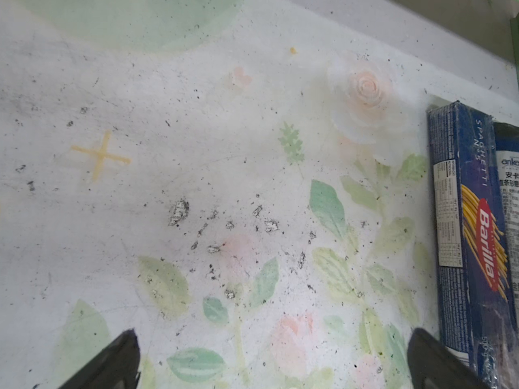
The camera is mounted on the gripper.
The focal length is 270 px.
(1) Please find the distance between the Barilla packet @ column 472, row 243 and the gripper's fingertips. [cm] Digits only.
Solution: 24.2
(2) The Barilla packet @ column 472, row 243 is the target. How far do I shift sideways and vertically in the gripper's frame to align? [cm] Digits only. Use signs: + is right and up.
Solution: [18.3, -6.6]
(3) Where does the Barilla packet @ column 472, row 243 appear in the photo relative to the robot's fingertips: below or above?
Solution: above
